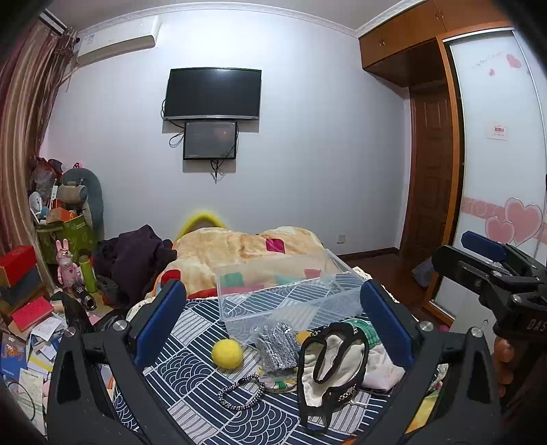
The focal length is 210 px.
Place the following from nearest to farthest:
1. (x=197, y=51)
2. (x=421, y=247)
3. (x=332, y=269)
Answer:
(x=332, y=269) → (x=197, y=51) → (x=421, y=247)

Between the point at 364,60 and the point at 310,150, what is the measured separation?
1258 millimetres

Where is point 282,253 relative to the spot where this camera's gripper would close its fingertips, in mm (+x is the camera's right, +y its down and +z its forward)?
(36, 101, 764)

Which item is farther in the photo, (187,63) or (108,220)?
(108,220)

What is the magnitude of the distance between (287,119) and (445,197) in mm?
1690

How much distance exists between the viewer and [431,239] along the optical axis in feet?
5.70

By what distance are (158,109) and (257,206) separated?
116.2 cm

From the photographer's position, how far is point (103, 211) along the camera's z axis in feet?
4.41

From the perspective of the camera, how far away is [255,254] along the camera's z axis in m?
0.84

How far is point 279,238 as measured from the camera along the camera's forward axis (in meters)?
0.96

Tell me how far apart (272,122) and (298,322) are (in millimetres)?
1585

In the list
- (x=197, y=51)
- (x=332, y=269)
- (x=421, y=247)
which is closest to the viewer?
(x=332, y=269)

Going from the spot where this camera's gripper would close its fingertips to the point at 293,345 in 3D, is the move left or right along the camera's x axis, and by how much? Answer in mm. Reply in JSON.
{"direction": "right", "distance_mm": 28}

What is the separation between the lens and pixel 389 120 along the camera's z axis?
6.114 ft

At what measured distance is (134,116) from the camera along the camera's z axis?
4.081ft

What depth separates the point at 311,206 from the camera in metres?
1.85

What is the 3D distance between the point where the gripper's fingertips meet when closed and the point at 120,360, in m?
0.10

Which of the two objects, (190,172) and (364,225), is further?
(364,225)

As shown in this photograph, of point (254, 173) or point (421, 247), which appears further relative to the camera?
point (421, 247)

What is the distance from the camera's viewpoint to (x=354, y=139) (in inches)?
70.95

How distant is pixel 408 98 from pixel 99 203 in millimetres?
3309

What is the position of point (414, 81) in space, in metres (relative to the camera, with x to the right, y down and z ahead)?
(1.568, -1.559, 1.548)

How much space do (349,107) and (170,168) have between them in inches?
66.60

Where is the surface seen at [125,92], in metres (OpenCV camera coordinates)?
(-1.216, -1.059, 1.154)

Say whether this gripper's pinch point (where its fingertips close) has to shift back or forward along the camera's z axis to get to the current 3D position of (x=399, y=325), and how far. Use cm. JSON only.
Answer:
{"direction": "back", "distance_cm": 6.1}

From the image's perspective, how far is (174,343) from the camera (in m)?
0.29

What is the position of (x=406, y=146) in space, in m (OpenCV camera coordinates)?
(1.552, -0.875, 1.986)
